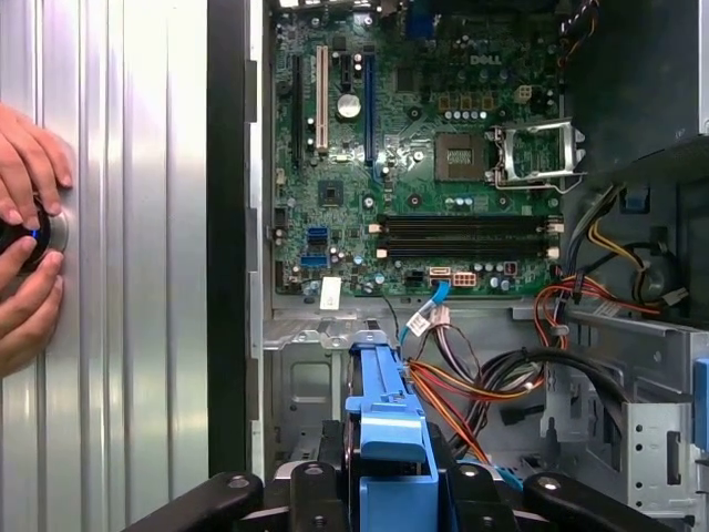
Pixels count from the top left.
Operator: Is the camera closer to the spot at (574, 392) than to the spot at (290, 420)?
Robot: yep
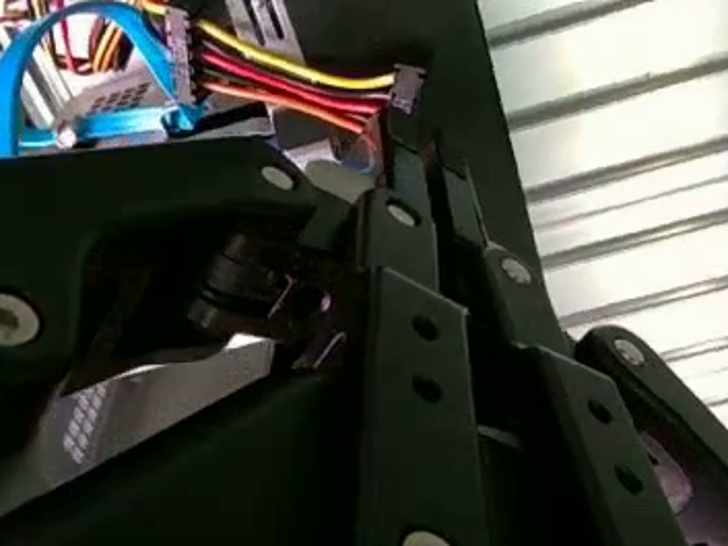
Operator: Is the camera closer to the spot at (689, 378) than to the spot at (504, 324)?
Robot: nope
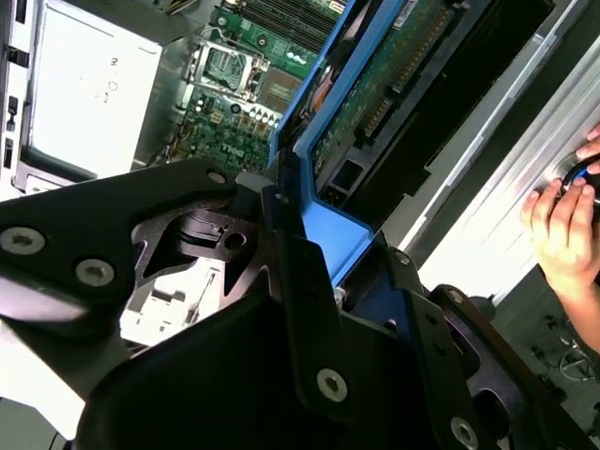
Operator: Is the camera closer to the spot at (575, 184) than to the spot at (264, 7)?
Robot: nope
